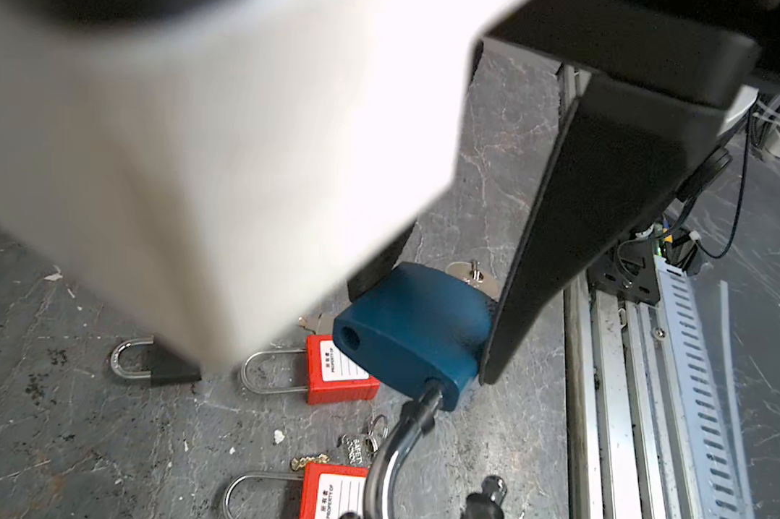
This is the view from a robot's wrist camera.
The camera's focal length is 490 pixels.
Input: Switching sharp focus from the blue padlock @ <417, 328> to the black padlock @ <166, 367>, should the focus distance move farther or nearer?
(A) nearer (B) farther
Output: (B) farther
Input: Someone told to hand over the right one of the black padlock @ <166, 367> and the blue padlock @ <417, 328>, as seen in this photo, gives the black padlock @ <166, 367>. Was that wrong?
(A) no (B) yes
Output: (B) yes
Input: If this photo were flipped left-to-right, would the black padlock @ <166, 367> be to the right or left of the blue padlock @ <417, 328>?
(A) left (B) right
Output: (B) right
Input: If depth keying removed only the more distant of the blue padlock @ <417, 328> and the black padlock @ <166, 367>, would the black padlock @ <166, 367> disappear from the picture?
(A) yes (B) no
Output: (A) yes
